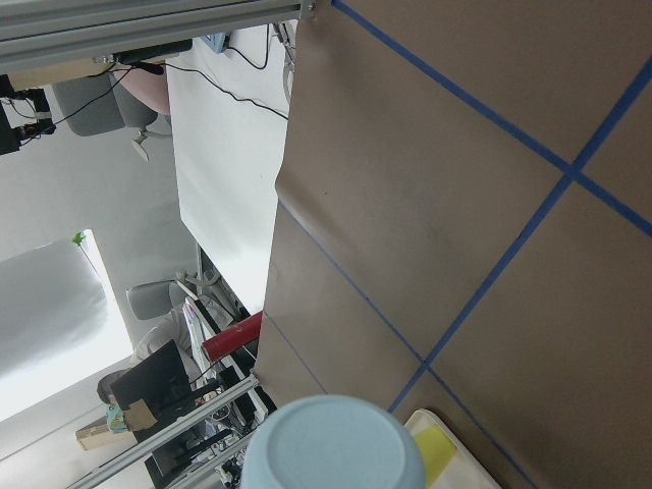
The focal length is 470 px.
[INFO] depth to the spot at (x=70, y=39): 43.6 centimeters
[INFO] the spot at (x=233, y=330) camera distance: 140.1 centimeters
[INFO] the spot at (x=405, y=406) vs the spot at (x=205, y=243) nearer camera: the spot at (x=405, y=406)
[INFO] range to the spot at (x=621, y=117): 37.1 centimeters
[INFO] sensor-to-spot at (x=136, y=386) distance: 204.2 centimeters
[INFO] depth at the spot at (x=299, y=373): 117.9 centimeters
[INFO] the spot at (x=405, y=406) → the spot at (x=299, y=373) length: 41.5 centimeters
